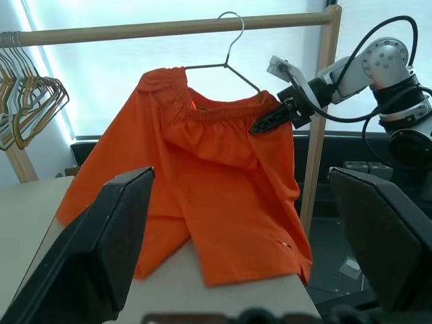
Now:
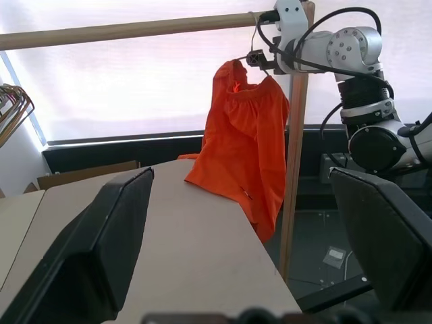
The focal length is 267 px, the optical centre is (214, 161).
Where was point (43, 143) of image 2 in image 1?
[72, 137]
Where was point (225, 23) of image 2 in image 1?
[254, 26]
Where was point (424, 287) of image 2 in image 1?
on the gripper
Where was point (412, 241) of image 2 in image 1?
on the gripper
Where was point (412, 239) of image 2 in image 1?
on the gripper
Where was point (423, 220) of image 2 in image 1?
on the gripper
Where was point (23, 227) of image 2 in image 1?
[53, 209]
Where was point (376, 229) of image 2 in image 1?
on the gripper
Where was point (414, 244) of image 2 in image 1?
on the gripper
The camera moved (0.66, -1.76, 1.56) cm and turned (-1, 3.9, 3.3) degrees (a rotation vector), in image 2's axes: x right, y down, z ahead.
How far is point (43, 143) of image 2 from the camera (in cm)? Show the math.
Same point in image 1: (72, 137)
Lens distortion: small
With the camera's turn undone = (72, 137) rotated by (1, -3.9, -3.3) degrees = (46, 140)
Shift in x = 46 - 43 = 3 px, too small to triangulate
Depth ≈ 155.0 cm
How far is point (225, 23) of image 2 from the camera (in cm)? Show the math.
Same point in image 1: (254, 26)
Lens distortion: small
With the camera's turn undone = (254, 26) rotated by (1, -3.9, -3.3) degrees = (228, 19)
Shift in y = 19 - 23 = -4 px, too small to triangulate
Depth ≈ 55.5 cm
